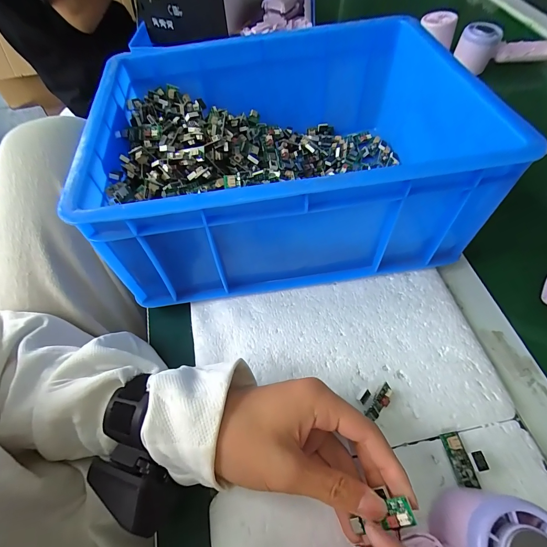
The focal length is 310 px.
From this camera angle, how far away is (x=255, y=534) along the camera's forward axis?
0.699ft

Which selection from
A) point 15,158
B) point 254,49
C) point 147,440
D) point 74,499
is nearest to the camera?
point 147,440

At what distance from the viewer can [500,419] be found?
24.8cm

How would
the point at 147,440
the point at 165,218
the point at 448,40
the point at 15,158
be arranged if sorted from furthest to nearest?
1. the point at 448,40
2. the point at 15,158
3. the point at 165,218
4. the point at 147,440

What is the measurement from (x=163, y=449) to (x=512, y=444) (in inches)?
10.03

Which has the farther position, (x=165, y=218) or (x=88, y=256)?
(x=88, y=256)

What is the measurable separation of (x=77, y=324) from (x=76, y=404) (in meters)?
0.118

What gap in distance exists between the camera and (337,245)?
29.3 cm

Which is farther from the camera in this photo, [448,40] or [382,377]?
[448,40]

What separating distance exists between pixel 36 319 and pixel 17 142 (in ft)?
0.542

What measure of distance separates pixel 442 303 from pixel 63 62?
2.915 feet

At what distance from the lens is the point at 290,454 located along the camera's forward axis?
18.2 centimetres

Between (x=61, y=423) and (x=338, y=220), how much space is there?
0.858 ft

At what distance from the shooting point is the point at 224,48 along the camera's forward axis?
13.78 inches

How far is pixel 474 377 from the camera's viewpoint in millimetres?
264

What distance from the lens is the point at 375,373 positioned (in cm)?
27.0

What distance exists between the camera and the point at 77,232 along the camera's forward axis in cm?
30.1

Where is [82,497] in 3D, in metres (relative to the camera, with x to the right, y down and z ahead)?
(-0.169, 0.199, 0.266)

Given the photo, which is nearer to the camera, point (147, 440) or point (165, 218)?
point (147, 440)

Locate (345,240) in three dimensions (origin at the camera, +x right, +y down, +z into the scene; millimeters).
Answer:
(66, -29, 289)

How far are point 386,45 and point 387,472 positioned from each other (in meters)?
0.425

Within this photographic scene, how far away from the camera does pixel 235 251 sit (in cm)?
27.9

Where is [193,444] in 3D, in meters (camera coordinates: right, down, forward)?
(-0.048, 0.102, 0.182)
